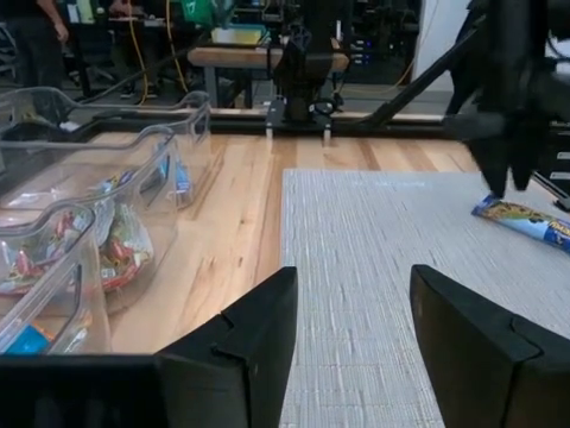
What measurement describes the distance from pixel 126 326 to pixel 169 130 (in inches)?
7.61

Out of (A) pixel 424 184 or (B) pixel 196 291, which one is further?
(A) pixel 424 184

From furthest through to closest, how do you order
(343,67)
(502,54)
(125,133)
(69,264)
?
(125,133) → (343,67) → (502,54) → (69,264)

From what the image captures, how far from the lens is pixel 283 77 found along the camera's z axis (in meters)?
0.68

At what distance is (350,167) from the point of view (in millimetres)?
596

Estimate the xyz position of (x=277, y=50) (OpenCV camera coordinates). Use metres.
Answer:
(-0.012, -0.286, 0.680)

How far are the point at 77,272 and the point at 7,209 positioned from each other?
0.33 metres

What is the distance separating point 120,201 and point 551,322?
356 mm

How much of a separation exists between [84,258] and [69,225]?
4.2 cm

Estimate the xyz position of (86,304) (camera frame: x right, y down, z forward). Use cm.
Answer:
(-11.5, 5.3, 23.5)

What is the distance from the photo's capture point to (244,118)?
775 millimetres

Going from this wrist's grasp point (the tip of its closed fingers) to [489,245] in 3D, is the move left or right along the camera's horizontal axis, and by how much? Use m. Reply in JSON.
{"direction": "right", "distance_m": 0.202}

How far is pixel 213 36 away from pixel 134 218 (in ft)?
7.48

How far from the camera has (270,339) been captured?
7.0cm

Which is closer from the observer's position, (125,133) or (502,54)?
(502,54)

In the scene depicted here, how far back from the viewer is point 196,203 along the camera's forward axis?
0.48 metres

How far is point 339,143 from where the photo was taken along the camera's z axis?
696mm

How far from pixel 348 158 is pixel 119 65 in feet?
12.97

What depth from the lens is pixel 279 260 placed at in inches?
14.91

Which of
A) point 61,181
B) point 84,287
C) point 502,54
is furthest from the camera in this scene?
point 61,181

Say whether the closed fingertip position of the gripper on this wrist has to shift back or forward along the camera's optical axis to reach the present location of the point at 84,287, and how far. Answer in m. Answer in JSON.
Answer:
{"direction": "forward", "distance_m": 0.121}

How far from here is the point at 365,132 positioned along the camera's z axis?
73.5 centimetres

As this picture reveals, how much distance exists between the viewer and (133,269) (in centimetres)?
32.4

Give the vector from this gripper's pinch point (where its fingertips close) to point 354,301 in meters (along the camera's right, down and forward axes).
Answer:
(0.040, 0.055, 0.219)

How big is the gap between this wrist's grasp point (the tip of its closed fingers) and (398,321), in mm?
220

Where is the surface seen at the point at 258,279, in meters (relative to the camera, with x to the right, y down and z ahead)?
(-0.023, 0.060, 0.353)

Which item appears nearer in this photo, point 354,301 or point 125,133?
point 354,301
